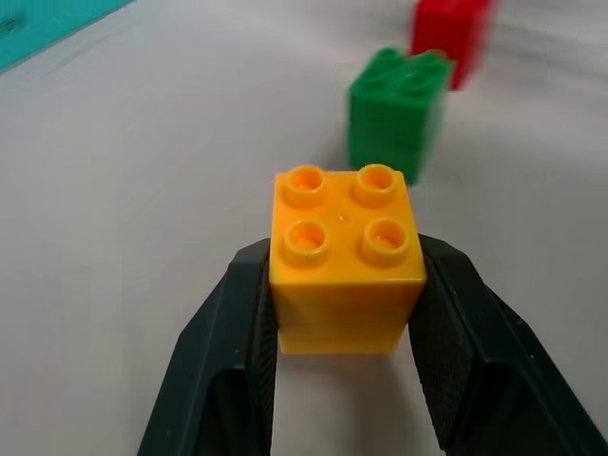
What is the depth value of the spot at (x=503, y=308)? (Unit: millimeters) approximately 65 mm
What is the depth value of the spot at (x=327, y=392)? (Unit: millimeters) approximately 94 mm
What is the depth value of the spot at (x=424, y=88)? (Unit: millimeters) approximately 122 mm
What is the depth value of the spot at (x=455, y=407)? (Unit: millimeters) approximately 64 mm
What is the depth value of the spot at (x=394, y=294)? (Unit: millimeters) approximately 79 mm
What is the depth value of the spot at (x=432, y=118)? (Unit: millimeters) approximately 134 mm
